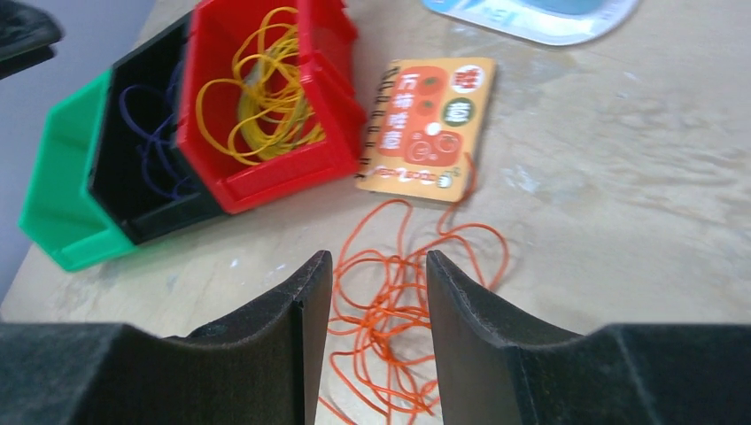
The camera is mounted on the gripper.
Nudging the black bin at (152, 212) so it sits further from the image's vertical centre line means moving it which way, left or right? left
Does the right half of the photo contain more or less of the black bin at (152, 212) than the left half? less
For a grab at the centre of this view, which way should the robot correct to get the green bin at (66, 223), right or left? left
